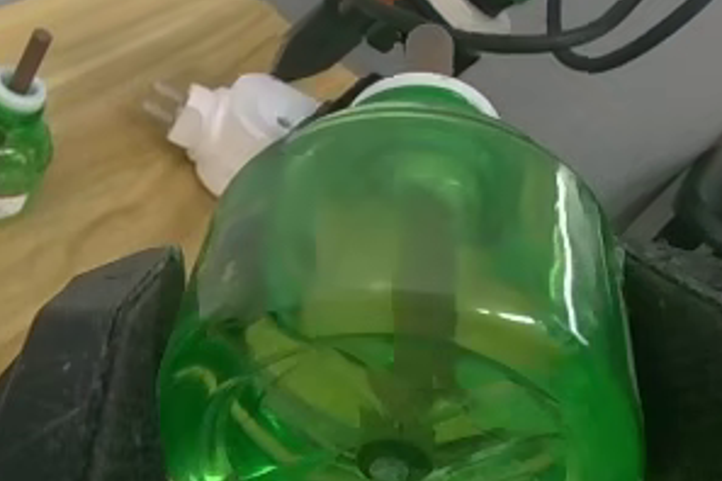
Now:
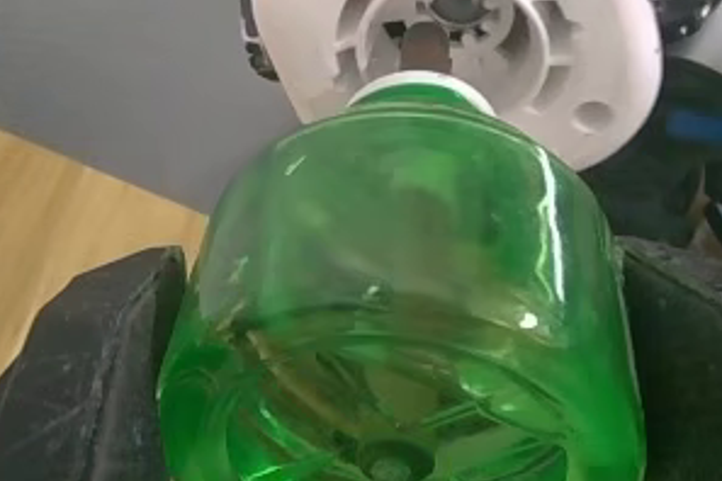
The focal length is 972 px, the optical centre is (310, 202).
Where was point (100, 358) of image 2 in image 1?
on the gripper
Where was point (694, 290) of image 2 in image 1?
on the gripper
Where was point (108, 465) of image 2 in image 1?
on the gripper
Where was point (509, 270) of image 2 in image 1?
on the gripper
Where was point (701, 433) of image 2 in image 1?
on the gripper
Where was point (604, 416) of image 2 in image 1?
on the gripper
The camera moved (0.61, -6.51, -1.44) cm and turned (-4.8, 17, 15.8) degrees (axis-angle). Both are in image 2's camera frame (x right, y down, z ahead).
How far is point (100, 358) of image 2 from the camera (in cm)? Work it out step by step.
In image 1: it moves with the camera, so can't triangulate
Depth ≈ 7.4 cm
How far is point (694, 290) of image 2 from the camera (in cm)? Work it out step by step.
In image 1: it moves with the camera, so can't triangulate
Depth ≈ 8.1 cm
